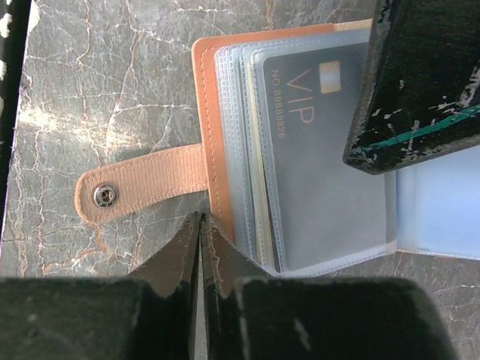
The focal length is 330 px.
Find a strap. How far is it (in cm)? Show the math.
Location: (163, 174)
Endpoints: (133, 158), (147, 206)
Size in the image = √((147 - 133)² + (206 - 158)²) = 50 px
True size ≈ 2.2 cm
Depth = focal length · true size / size in the image = 330 · 2.2 / 50 = 14.5 cm
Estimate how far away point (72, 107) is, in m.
0.140
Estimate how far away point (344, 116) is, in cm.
12.5
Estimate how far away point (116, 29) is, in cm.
13.2
